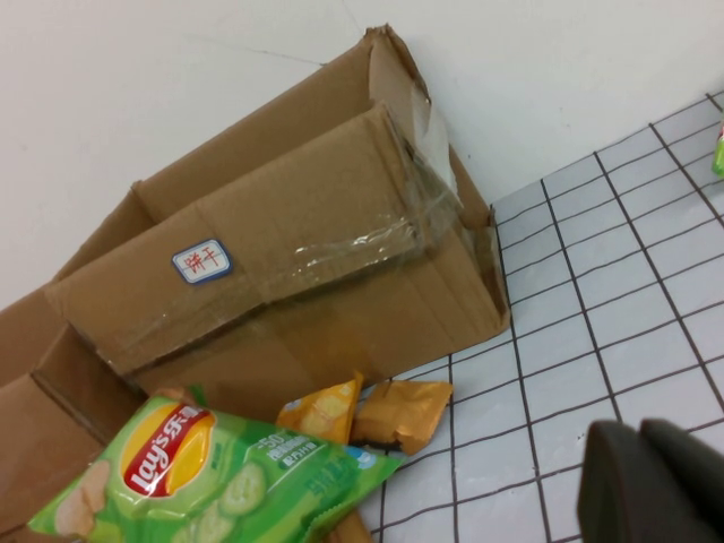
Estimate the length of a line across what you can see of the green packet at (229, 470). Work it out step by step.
Physical size ≈ 17.6 cm
Edges: (87, 470), (394, 470)
Apparent size = 394 - 87 = 307 px
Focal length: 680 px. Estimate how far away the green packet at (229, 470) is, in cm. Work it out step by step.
Depth = focal length × physical size / apparent size = 680 × 17.6 / 307 = 39.0 cm
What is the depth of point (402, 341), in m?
0.480
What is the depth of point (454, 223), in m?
0.436
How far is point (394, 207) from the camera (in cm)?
40.4
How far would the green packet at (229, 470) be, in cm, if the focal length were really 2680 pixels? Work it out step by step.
Depth = focal length × physical size / apparent size = 2680 × 17.6 / 307 = 153.6 cm
